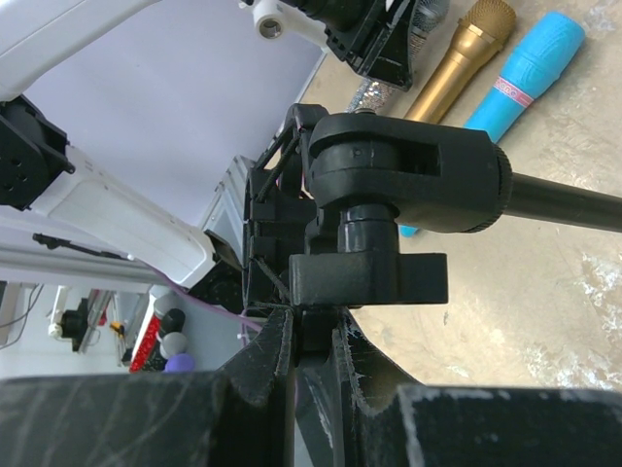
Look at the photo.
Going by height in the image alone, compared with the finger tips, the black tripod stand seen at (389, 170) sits higher.
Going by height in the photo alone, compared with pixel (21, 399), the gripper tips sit higher.
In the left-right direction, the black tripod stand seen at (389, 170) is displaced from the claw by 1.9 cm to the right.
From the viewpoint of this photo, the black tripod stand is 10.7 cm away.
